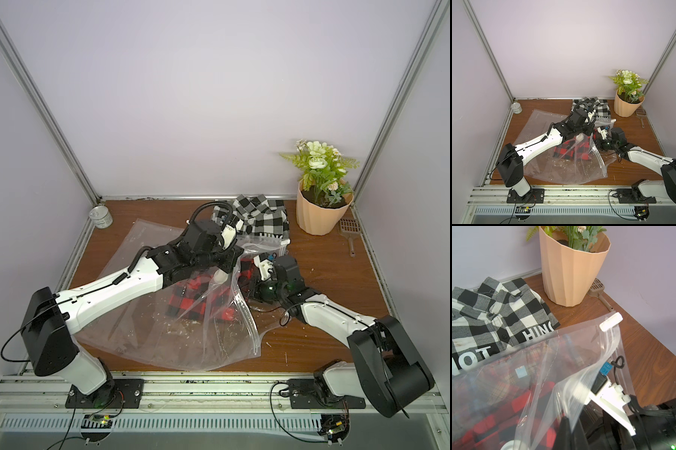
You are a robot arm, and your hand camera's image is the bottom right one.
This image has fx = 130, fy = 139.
From where the camera is, is the surface at [629, 376] the more distant one compared to the surface at [474, 360]?
Yes
distance camera the black-and-white checked shirt @ [476, 323]
Give it in millimetres.
Around 335 mm
How far back from the lens is the surface at [639, 306], in millimetres?
Around 500 mm
Could you check if the surface at [671, 312] is closer to the camera than 300 mm?
No
What's the distance from my viewpoint to the surface at [604, 403], in millimetres?
Around 145 mm
I wonder if the surface at [576, 407] is further away from the camera than the surface at [454, 359].
No
dist the surface at [454, 359] to the black-and-white checked shirt @ [476, 323], in millimetres?
Around 103 mm
